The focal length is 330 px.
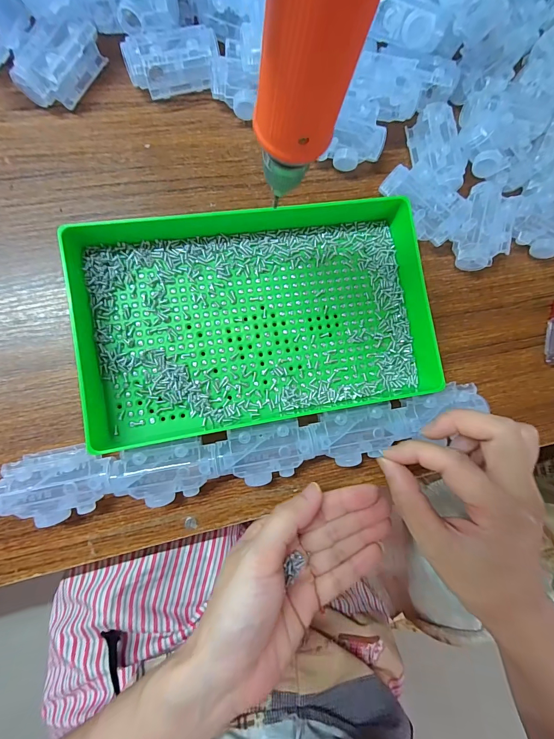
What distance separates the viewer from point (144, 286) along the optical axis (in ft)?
0.789

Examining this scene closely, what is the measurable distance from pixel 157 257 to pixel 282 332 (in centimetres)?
10.7

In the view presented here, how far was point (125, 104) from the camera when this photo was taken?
258 millimetres

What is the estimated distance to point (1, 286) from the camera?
0.235 meters

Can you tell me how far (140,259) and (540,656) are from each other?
362 millimetres

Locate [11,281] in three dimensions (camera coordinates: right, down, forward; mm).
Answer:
(-192, -63, 237)

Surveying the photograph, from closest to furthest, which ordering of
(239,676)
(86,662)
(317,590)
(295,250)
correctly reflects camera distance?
1. (239,676)
2. (317,590)
3. (295,250)
4. (86,662)

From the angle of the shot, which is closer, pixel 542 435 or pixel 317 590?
pixel 317 590

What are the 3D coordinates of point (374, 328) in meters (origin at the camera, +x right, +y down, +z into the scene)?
(0.078, -0.033, 0.261)

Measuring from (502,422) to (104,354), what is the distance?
10.12 inches

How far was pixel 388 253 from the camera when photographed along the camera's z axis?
0.266 meters

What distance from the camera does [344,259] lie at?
26.1 centimetres

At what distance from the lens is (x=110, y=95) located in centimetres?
25.6

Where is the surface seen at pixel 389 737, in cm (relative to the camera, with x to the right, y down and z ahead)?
(9.8, 32.1, 28.5)

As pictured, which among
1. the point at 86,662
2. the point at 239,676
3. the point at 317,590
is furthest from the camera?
the point at 86,662

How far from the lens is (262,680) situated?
182 millimetres

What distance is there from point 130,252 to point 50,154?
102 mm

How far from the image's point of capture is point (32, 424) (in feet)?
0.765

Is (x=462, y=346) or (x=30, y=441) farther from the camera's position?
(x=462, y=346)

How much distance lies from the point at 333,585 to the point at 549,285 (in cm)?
31.7

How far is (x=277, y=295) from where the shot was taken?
25.3cm

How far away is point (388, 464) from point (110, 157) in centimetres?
30.8

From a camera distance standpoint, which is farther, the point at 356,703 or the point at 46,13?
the point at 356,703
